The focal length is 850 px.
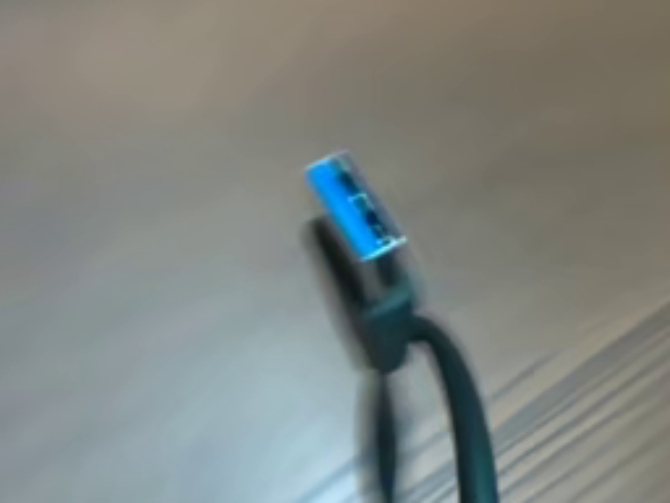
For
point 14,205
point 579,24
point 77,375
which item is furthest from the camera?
point 579,24

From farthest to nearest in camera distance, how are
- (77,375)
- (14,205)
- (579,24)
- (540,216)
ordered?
(579,24) > (540,216) > (14,205) > (77,375)

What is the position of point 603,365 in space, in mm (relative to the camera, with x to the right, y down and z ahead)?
(120, 51, 366)

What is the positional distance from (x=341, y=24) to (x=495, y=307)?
161 millimetres

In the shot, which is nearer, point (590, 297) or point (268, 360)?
point (268, 360)

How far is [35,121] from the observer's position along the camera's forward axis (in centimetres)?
38.4

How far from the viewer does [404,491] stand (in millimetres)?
331

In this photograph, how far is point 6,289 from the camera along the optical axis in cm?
35.0

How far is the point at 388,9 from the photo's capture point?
44.0cm

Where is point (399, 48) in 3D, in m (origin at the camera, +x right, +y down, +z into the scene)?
(0.033, -0.100, 0.430)

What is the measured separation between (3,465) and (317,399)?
0.11 meters

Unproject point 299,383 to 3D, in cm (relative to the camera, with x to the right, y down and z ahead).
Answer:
(-1.3, 5.3, 34.6)

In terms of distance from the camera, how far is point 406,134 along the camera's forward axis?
408 millimetres

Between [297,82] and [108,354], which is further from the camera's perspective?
[297,82]

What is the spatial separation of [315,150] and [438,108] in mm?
66

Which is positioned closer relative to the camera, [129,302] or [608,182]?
[129,302]

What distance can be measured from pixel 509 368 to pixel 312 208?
0.11m

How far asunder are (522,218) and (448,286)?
0.174ft

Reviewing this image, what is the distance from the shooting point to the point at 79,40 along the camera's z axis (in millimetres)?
405

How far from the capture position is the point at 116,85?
1.305 ft

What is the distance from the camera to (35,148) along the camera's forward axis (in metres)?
0.38

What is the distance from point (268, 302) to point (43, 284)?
84 mm

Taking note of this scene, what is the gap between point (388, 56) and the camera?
427mm
